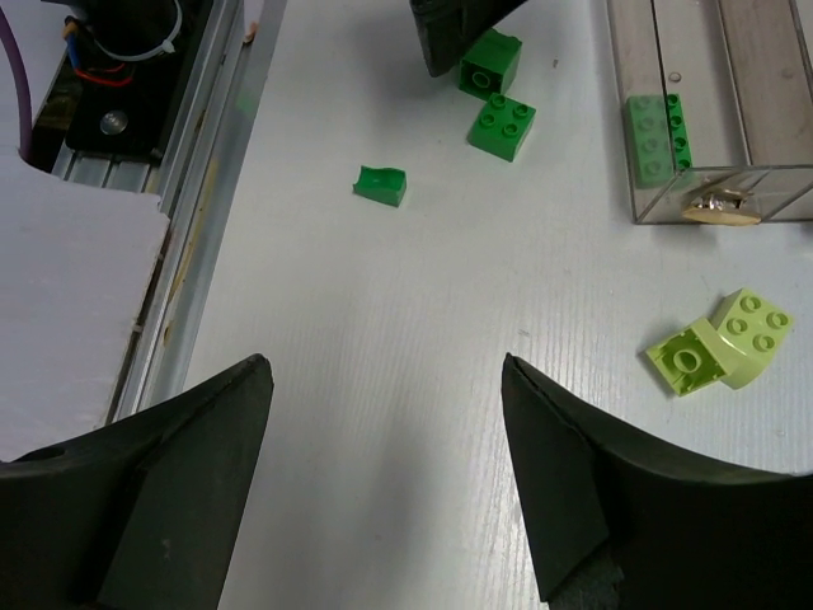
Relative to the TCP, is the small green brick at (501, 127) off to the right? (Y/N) Y
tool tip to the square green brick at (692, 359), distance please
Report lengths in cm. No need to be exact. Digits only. 20
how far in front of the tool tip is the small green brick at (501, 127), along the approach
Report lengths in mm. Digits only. 214
